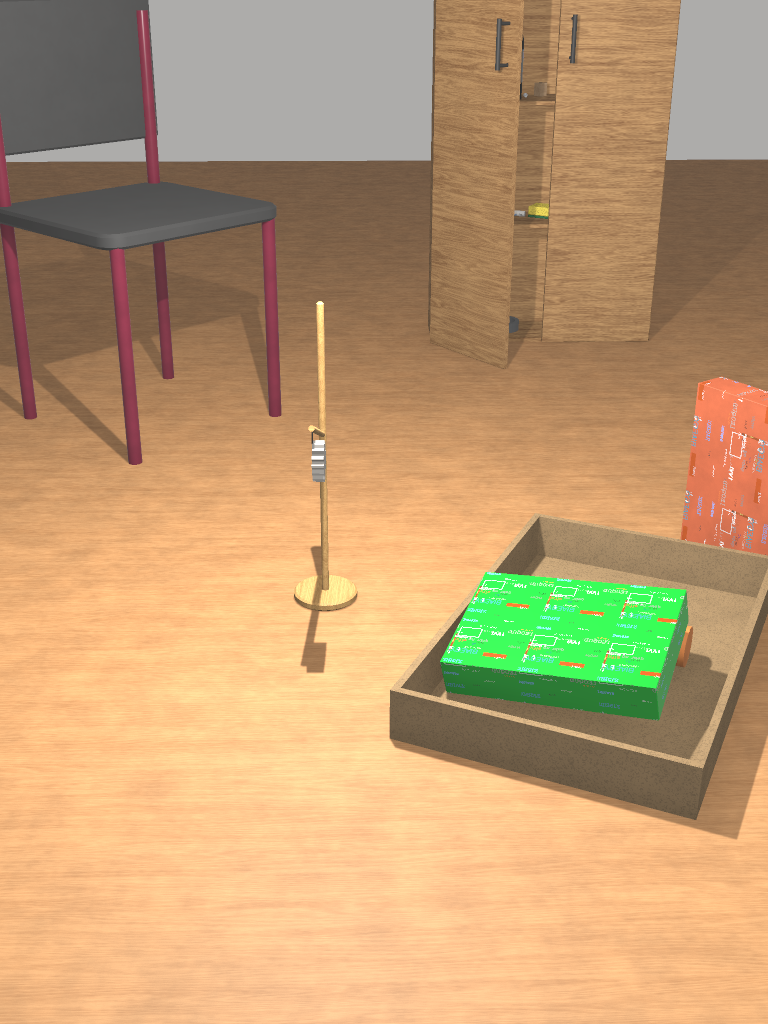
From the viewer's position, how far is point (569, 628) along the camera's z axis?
1.685 m

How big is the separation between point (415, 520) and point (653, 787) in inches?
33.91

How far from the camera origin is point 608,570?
6.718 ft

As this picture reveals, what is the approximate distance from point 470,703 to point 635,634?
0.242 meters

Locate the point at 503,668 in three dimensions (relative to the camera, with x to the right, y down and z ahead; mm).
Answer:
(159, 209, 1644)

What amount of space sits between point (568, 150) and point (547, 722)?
182.7 cm

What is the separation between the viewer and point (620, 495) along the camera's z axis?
7.661 feet

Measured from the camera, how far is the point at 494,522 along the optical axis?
2224 millimetres

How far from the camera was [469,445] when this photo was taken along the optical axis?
256.7cm

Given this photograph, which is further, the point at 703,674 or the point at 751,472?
the point at 751,472

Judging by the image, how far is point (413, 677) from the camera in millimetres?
1629

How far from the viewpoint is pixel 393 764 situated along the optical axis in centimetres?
156.6

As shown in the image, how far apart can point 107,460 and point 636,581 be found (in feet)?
3.617

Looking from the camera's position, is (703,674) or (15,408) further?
(15,408)

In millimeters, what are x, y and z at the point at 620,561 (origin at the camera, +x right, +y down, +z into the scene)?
(391, 82, 2039)

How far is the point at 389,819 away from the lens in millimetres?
1467

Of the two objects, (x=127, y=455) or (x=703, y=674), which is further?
(x=127, y=455)
